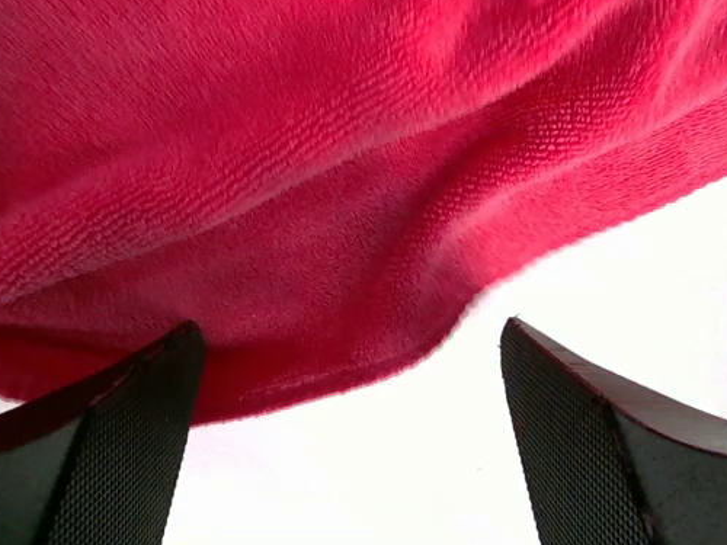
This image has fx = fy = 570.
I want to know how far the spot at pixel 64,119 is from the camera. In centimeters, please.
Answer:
9.6 centimeters
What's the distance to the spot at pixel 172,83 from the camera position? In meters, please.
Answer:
0.095 meters
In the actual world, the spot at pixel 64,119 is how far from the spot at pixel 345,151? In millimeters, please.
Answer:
48 millimeters
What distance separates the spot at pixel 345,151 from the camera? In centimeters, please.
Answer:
10.0 centimeters
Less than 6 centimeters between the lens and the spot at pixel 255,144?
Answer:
no
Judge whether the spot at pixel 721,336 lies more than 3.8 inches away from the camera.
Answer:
yes
